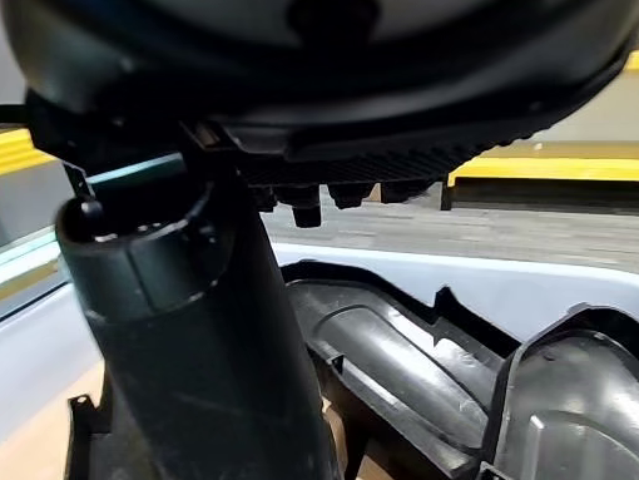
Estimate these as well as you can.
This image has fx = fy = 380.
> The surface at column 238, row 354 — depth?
About 66 mm from the camera.
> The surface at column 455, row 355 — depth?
About 291 mm from the camera.
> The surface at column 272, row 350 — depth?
About 71 mm from the camera.
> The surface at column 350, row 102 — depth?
About 59 mm from the camera.
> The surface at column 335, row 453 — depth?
About 93 mm from the camera.
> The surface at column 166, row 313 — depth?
About 61 mm from the camera.
